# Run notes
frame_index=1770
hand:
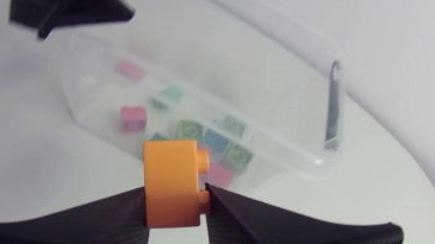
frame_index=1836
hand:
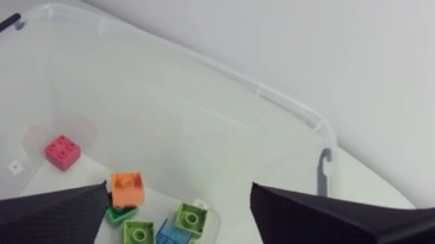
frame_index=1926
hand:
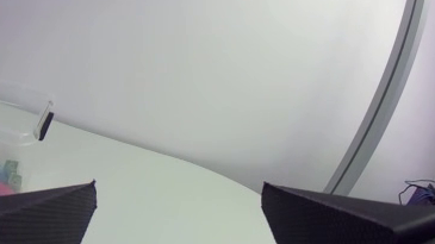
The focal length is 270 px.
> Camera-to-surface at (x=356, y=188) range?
101.3 centimeters.
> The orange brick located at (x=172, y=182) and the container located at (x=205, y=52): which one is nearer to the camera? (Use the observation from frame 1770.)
The orange brick.
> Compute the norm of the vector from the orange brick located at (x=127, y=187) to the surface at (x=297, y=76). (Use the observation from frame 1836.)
35.0 centimeters.
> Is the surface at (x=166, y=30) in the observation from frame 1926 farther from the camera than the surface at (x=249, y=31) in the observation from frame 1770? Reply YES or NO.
YES.
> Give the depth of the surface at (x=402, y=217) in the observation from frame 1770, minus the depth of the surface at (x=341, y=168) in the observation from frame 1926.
-27.8 centimeters.
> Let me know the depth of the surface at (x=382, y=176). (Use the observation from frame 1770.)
45.1 centimeters.
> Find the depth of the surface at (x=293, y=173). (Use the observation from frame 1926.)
92.8 centimeters.
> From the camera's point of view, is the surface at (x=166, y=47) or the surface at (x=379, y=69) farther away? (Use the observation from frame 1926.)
The surface at (x=379, y=69).
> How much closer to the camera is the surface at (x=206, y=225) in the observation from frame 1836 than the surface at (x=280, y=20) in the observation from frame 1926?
40.7 centimeters.
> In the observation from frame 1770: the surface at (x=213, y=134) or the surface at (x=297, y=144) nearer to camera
The surface at (x=297, y=144).
